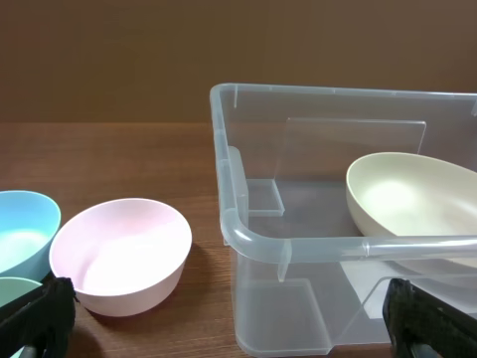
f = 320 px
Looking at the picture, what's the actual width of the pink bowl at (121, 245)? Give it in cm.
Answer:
roughly 11.3 cm
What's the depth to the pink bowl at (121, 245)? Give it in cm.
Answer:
roughly 33.0 cm
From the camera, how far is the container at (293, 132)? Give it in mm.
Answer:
roughly 410 mm
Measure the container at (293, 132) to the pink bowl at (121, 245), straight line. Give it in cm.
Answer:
roughly 24.3 cm
